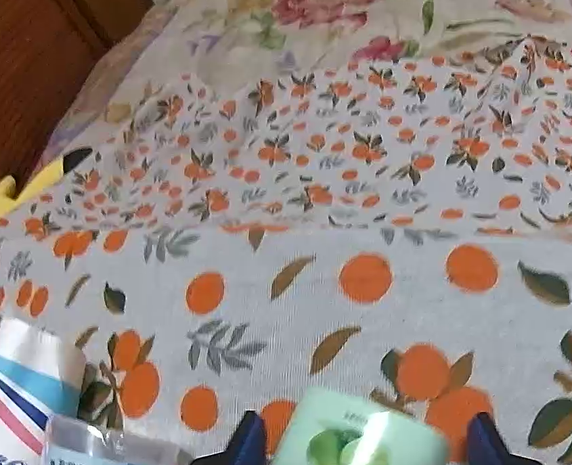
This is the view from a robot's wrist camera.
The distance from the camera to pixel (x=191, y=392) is 16.6 cm.
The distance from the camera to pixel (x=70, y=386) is 16.5 cm.
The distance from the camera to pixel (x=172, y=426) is 16.0 cm.
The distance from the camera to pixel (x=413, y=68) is 64.8 cm.
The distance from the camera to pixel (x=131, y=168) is 70.2 cm.
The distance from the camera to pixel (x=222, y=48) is 88.7 cm.
